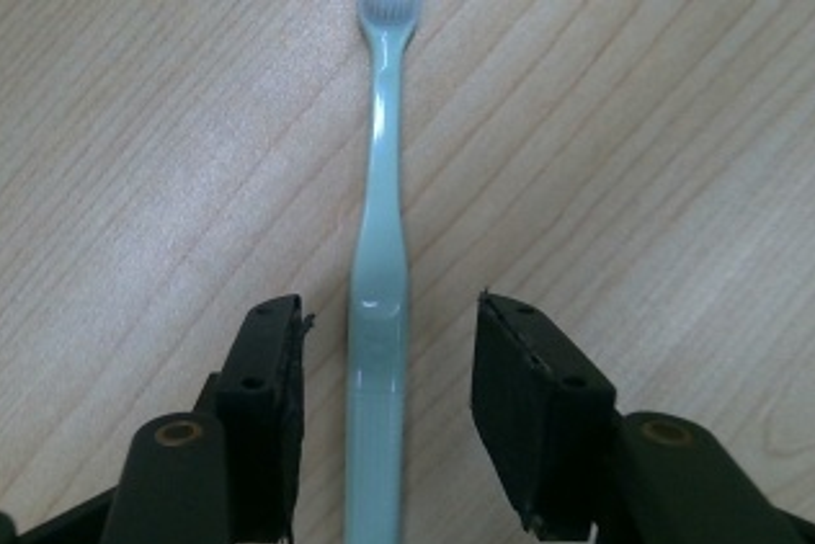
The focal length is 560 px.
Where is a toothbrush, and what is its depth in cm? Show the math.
Pixel: (380, 259)
Edges: (348, 308), (405, 310)
Size in pixels = sqrt((405 - 348)**2 + (310 - 308)**2) = 57 px
True size ~ 1.2 cm
Depth = focal length * true size / size in pixels = 560 * 1.2 / 57 = 11.8 cm
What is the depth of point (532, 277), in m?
0.123
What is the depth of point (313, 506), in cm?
13.4
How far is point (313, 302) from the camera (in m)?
0.125
